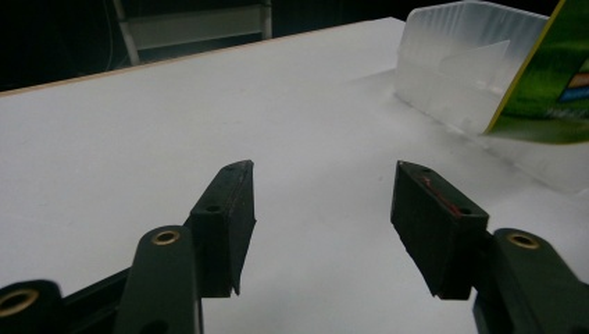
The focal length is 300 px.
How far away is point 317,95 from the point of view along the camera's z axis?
367 millimetres

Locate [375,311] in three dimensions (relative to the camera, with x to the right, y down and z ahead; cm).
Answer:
(4.8, 8.5, 17.7)

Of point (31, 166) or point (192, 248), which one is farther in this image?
point (31, 166)

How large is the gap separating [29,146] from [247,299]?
255 mm

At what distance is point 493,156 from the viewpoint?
292 mm

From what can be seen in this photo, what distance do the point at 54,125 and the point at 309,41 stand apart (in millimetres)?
374

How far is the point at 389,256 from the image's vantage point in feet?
0.673

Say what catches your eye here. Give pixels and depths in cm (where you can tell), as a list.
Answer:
- container [459, 63]: 32.7 cm
- pouch [549, 89]

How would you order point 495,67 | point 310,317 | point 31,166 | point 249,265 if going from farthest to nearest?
point 495,67 > point 31,166 > point 249,265 > point 310,317

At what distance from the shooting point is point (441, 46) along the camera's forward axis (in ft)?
1.242

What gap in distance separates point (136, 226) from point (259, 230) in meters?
0.088

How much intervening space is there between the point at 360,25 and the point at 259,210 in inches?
19.21

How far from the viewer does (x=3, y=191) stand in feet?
0.769

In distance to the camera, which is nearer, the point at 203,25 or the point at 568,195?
the point at 568,195

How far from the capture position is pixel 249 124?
31.5cm

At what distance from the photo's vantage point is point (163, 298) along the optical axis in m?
0.049

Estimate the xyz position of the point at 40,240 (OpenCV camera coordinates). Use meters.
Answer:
(-0.173, 0.049, 0.204)

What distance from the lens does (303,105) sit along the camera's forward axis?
347 millimetres
